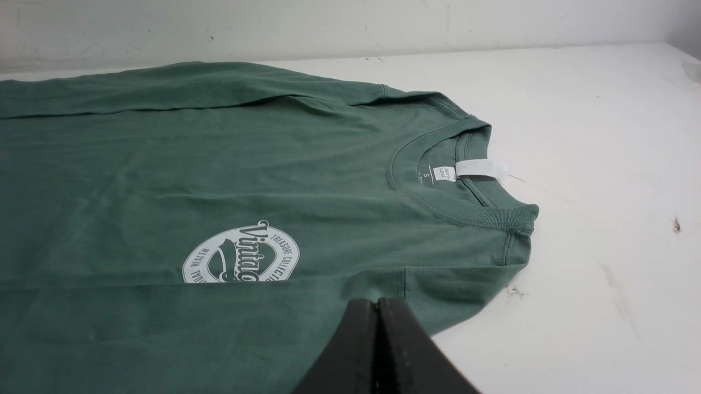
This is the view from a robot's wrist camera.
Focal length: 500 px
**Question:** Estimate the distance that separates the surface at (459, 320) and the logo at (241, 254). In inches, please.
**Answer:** 6.4 inches

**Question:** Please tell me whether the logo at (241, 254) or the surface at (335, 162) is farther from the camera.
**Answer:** the surface at (335, 162)

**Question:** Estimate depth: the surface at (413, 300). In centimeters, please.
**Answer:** 32.3 centimeters

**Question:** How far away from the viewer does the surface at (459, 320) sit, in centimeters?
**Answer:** 30.7 centimeters

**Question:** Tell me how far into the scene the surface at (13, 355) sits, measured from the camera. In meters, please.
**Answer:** 0.293 meters

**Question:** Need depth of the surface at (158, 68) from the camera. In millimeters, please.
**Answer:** 621 millimeters

